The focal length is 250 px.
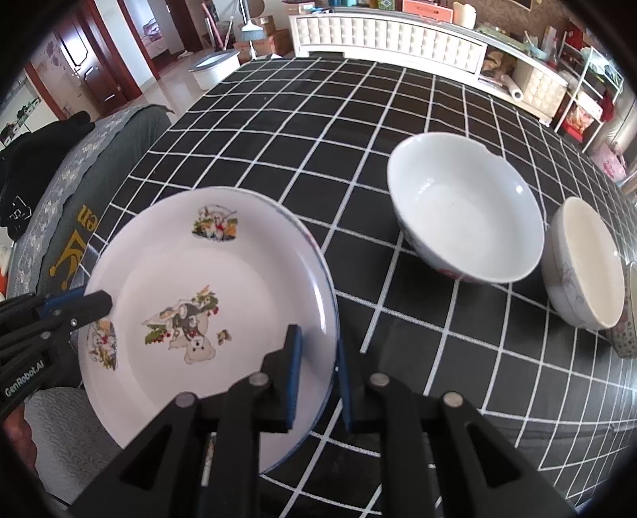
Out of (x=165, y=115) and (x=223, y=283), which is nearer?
(x=223, y=283)

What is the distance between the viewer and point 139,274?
14.7cm

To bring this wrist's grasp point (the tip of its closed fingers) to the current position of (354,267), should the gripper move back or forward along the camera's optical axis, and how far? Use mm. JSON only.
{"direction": "forward", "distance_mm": 41}

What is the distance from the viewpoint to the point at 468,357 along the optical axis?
0.14 metres

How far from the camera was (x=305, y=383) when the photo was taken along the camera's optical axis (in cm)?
10.7

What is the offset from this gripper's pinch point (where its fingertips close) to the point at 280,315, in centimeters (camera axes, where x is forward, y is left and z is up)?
(0.5, 2.3, 1.1)

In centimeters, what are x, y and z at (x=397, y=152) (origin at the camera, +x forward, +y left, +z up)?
(13.7, -5.0, 7.6)

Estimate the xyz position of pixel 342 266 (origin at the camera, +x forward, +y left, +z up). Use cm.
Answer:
(17.2, -1.6, 0.3)

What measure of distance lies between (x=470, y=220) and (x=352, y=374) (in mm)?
149

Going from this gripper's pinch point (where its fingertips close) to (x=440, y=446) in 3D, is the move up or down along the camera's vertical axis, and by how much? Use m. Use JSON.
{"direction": "down", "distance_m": 0.018}

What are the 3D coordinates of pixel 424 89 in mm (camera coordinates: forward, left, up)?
(257, -153, 264)

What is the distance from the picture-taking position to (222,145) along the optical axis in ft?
0.78

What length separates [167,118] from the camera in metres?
0.46

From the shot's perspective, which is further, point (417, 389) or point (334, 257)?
point (334, 257)

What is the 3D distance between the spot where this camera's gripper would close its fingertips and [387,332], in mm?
50

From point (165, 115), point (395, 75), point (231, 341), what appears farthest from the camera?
point (165, 115)

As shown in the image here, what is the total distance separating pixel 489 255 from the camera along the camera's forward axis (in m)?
0.14

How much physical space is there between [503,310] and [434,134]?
0.14 meters

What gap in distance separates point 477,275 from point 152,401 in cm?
21.5

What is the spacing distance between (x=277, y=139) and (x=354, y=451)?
285 mm

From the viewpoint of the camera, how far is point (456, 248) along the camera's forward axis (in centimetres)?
15.4

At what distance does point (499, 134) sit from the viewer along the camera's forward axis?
0.710 feet

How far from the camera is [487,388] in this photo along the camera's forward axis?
0.13 meters

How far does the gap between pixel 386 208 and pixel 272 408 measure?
166 millimetres

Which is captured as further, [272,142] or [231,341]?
[272,142]

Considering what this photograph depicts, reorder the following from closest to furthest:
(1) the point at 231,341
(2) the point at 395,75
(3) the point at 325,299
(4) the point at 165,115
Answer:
(3) the point at 325,299 < (1) the point at 231,341 < (2) the point at 395,75 < (4) the point at 165,115

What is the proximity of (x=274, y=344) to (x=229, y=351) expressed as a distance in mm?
29
